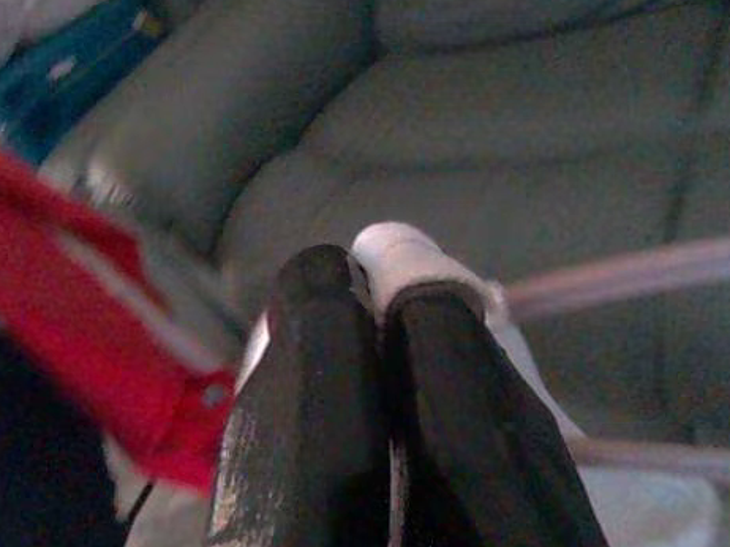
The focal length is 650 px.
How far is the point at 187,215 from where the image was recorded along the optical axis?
2.661 feet

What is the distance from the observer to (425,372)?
6.8 cm

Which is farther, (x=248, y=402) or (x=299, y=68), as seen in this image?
(x=299, y=68)

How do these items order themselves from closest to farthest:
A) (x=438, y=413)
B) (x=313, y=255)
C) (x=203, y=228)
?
(x=438, y=413) → (x=313, y=255) → (x=203, y=228)

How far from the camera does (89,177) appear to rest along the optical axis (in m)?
0.860

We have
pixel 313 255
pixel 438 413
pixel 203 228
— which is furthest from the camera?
pixel 203 228

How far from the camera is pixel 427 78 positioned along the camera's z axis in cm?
87.3

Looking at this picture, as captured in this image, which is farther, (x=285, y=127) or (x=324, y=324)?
(x=285, y=127)

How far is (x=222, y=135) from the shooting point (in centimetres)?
84.9

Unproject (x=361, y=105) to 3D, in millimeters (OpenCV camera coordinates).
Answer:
(-7, -239, 896)

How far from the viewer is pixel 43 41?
40.67 inches

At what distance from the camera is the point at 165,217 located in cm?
79.9

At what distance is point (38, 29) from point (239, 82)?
0.420m

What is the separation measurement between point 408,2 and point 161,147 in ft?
1.348

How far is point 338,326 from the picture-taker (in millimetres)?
71

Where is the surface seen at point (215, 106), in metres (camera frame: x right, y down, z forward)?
(-0.207, -0.230, 0.862)

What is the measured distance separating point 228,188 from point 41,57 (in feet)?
1.522

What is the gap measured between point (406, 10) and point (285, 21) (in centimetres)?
18.0

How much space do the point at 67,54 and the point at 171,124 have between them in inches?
14.41

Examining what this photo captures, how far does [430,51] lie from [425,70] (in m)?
0.028

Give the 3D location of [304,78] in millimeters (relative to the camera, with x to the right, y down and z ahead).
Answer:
(-90, -284, 914)

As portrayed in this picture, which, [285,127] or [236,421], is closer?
[236,421]

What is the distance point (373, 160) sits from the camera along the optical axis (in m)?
0.817
